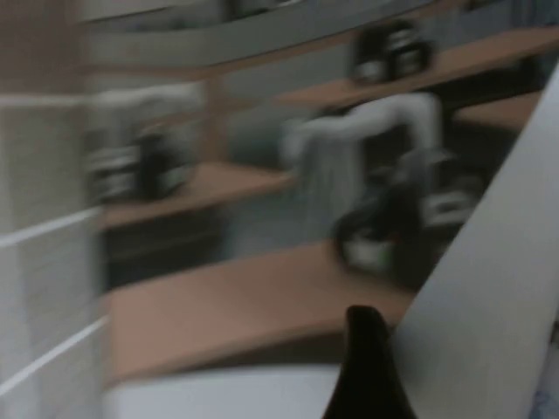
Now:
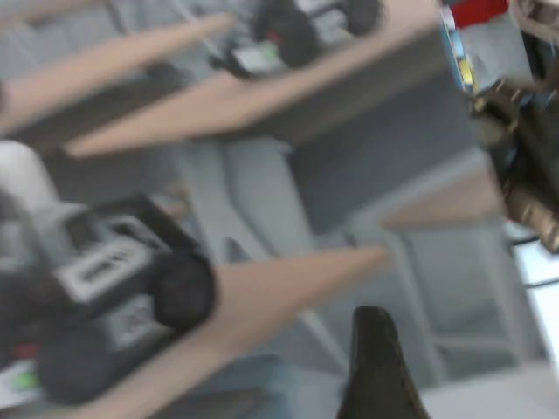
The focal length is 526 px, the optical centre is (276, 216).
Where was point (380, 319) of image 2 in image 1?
on the gripper
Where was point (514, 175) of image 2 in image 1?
out of view
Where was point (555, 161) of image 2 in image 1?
out of view
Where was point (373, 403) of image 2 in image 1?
on the gripper
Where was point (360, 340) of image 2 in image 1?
on the gripper
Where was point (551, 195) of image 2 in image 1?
out of view
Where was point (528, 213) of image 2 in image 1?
out of view
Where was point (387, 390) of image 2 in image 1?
on the gripper
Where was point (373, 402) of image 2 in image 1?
on the gripper
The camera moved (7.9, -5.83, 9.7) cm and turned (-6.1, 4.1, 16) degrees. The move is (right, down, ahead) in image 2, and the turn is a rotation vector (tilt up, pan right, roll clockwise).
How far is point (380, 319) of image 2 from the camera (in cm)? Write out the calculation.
Same point in image 1: it moves with the camera, so can't triangulate
Depth by eye ≈ 10.7 cm
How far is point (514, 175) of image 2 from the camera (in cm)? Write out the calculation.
Same point in image 1: out of view, so can't triangulate
Depth by eye ≈ 25.1 cm
